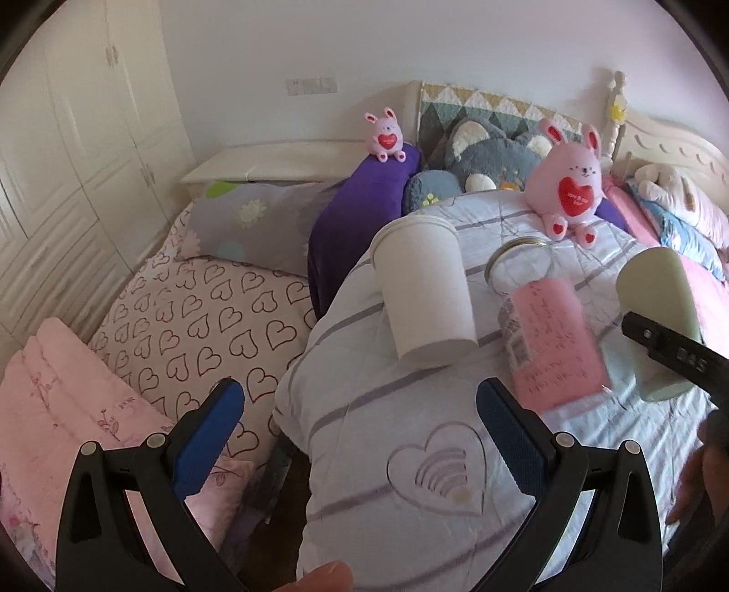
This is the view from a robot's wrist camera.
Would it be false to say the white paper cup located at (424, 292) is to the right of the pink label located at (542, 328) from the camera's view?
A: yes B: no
A: yes

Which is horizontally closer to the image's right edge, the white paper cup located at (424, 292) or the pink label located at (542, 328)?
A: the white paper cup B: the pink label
B: the pink label

